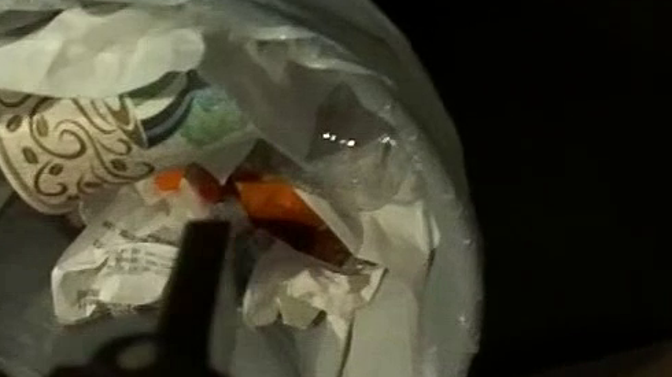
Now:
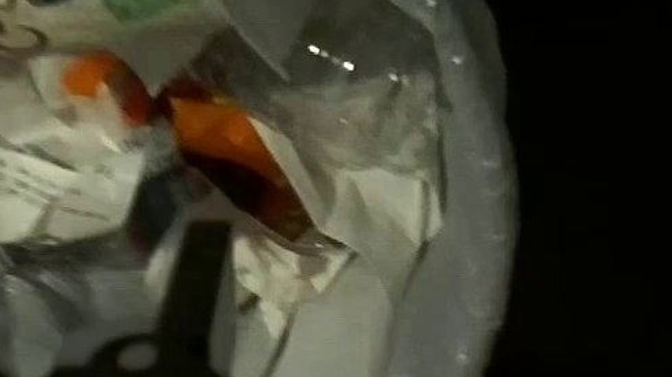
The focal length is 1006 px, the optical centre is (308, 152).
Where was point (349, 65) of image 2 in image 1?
[351, 142]
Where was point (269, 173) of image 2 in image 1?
[313, 222]
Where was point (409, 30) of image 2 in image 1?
[387, 110]
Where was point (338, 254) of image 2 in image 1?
[374, 270]
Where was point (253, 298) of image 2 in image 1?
[321, 313]
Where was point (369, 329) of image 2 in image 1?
[402, 318]
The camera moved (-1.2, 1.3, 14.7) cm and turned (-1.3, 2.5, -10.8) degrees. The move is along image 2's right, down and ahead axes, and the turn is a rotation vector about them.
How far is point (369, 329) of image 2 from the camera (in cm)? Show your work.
In image 1: (402, 318)
Lens distortion: small
Corrected for the turn = (402, 318) rotated by (1.3, -2.5, 10.8) degrees = (327, 305)
Shift in x = 327 − 369 = -42 px
Pixels from centre = 327 − 308 = 19 px
Depth = (focal length × move right − pixels from centre × move ahead) ÷ shift = (1006 × (-1.2) − 19 × 14.7) ÷ (-42) = (-1207.2 − 279.3) ÷ (-42) = -1486.5 ÷ (-42) = 35.4 cm
